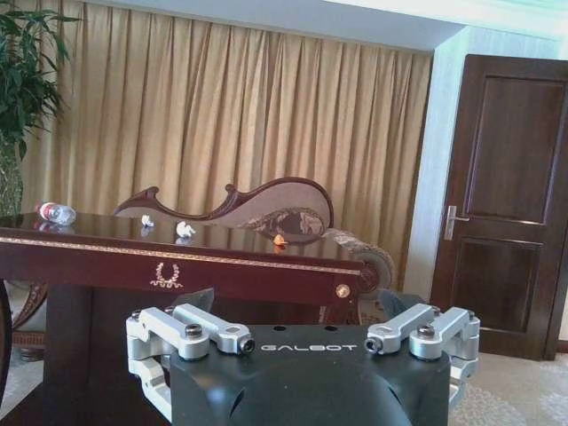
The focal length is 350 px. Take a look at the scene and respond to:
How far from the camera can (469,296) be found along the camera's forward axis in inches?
95.14

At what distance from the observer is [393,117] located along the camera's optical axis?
10.750ft

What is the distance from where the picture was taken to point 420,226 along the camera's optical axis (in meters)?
2.770

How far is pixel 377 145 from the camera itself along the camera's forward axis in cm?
327.8

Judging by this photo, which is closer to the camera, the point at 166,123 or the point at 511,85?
the point at 511,85

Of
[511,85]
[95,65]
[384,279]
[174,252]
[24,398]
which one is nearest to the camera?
[174,252]

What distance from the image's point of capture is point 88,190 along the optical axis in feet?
10.028

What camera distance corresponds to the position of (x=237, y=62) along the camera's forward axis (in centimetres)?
307.7

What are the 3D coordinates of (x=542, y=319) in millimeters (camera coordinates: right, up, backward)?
(1809, -725, -2369)

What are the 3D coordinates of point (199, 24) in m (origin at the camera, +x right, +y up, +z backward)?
(-0.705, 1.665, -3.013)

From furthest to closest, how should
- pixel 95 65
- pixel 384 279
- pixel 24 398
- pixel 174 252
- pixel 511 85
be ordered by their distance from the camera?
1. pixel 95 65
2. pixel 511 85
3. pixel 384 279
4. pixel 24 398
5. pixel 174 252

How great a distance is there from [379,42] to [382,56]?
0.322m

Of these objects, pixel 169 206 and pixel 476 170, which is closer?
pixel 476 170

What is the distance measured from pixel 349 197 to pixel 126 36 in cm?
242.5

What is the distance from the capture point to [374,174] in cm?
330.0

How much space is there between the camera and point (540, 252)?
233.9 centimetres

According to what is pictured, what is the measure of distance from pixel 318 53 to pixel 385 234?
1.810 m

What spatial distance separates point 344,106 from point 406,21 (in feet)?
2.924

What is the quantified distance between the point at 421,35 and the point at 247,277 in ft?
8.349

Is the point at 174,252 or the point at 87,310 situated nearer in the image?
the point at 174,252

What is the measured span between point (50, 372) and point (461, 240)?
2.471m

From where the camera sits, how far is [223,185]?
10.314ft

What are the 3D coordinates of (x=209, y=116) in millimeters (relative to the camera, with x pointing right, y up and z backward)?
(-622, 872, -3079)
